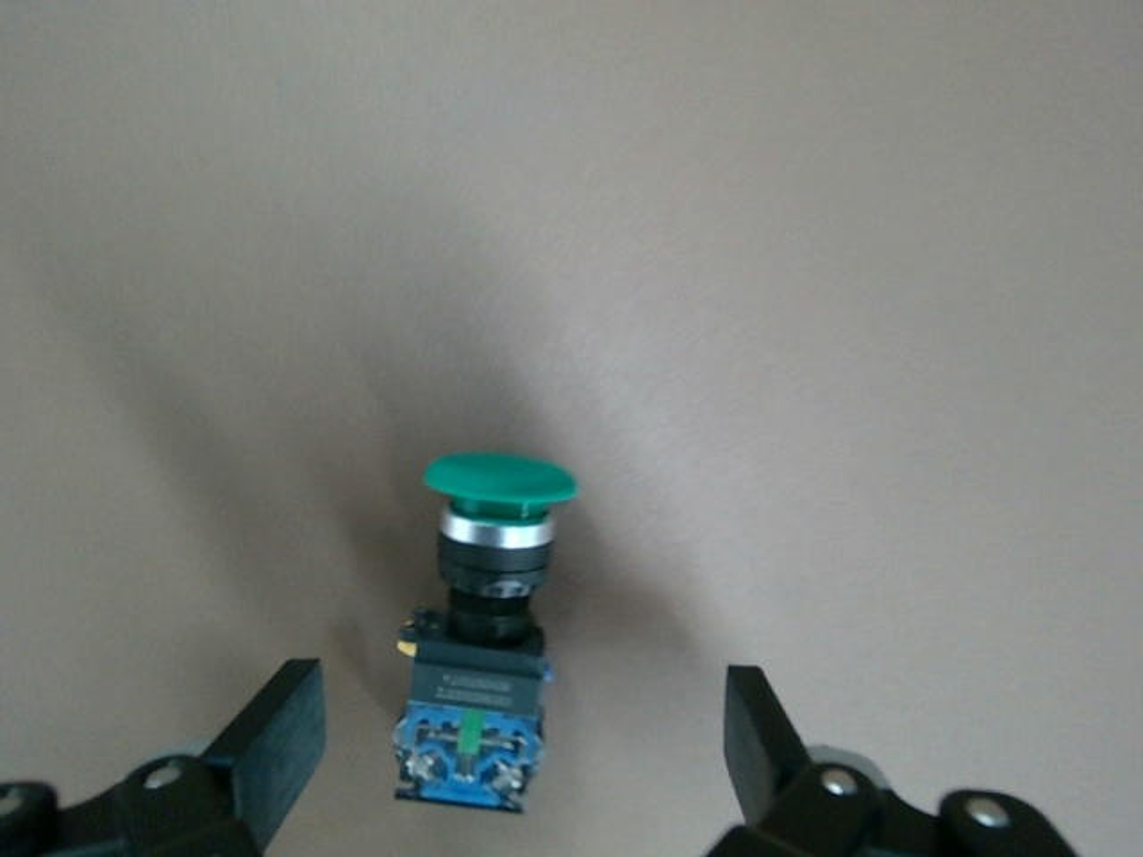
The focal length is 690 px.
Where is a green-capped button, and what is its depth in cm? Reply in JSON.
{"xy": [497, 486], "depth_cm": 16.4}
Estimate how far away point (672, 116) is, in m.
0.196
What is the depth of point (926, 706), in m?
0.205
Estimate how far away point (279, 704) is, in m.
0.129
